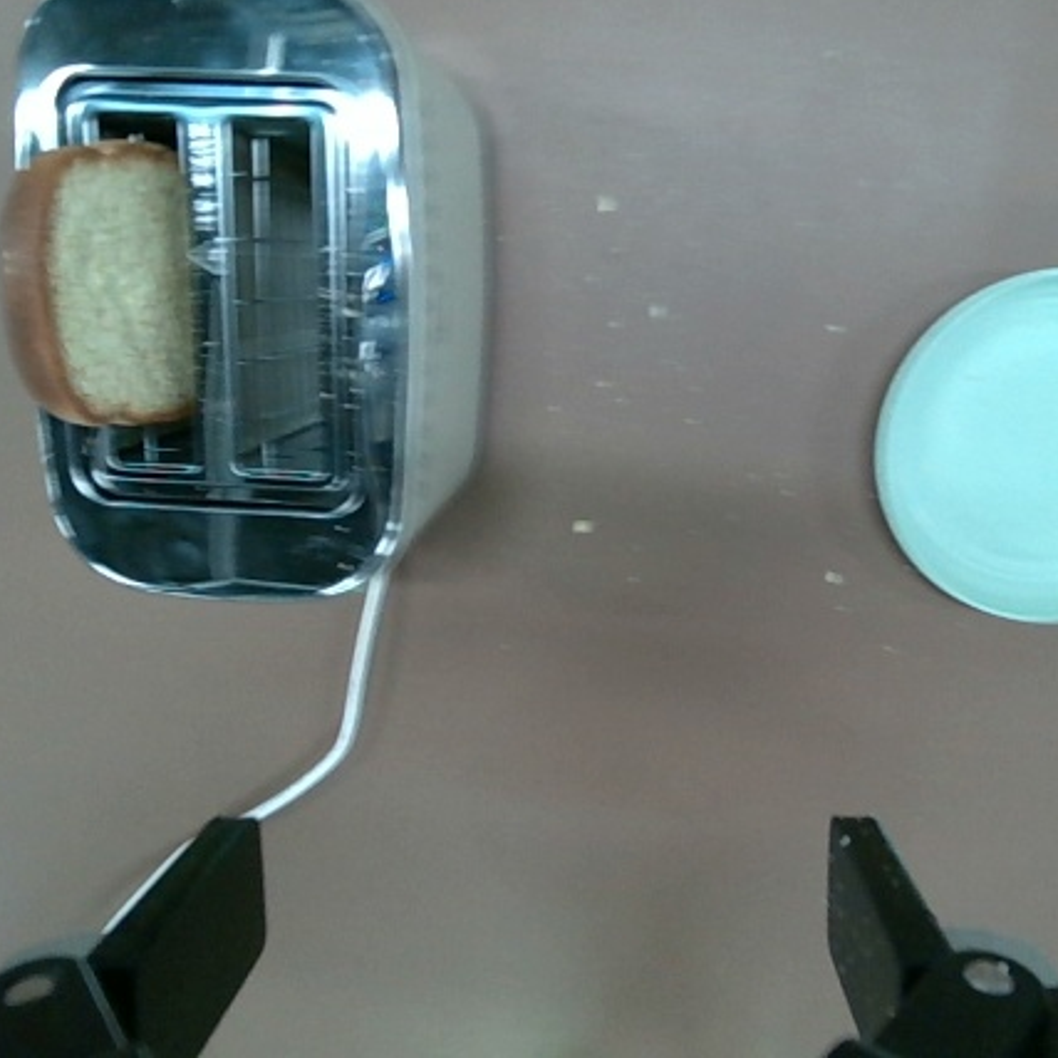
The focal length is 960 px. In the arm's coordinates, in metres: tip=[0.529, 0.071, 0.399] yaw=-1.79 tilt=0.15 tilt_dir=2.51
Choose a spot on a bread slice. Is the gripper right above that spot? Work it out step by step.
Bread slice: pixel (97, 303)
Spot straight below the gripper: (635, 424)
Error right in the image ≈ -0.185 m
Error up in the image ≈ 0.084 m
Image right, in the arm's axes = (cos(yaw), sin(yaw)) = (cos(-1.79), sin(-1.79)) = (-0.217, -0.976)
Image up, in the arm's axes = (-sin(yaw), cos(yaw)) = (0.976, -0.217)
Move = error right × image right + error up × image up = -0.185 × (-0.217, -0.976) + 0.084 × (0.976, -0.217) = (0.122, 0.162) m
Target = tip + move = (0.529, 0.071) + (0.122, 0.162) = (0.651, 0.233) m
Length of the move = √(0.122² + 0.162²) = 0.203 m
Lined up (within 0.02 m)? 0.203 ≥ 0.02, so no
